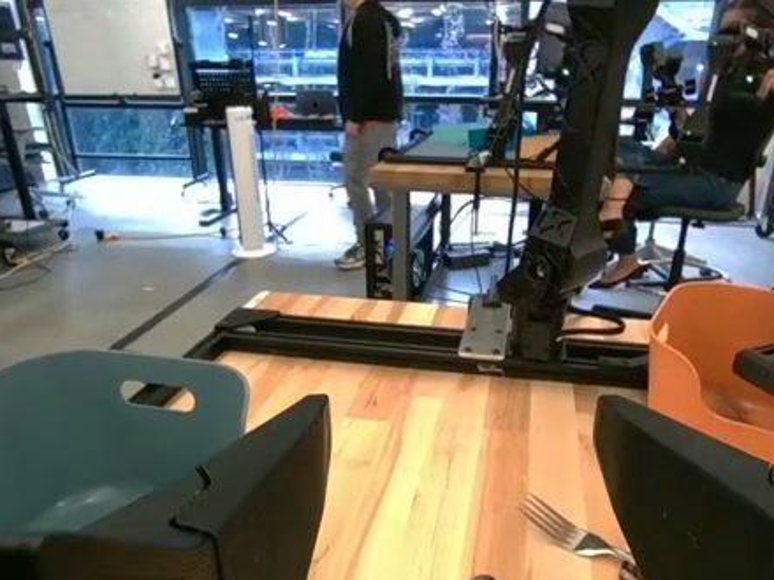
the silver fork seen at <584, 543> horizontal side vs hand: right
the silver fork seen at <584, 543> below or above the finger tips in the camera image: below
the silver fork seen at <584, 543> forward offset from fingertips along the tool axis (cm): 22
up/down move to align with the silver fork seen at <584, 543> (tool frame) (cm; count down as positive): 22
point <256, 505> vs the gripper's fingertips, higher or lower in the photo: lower
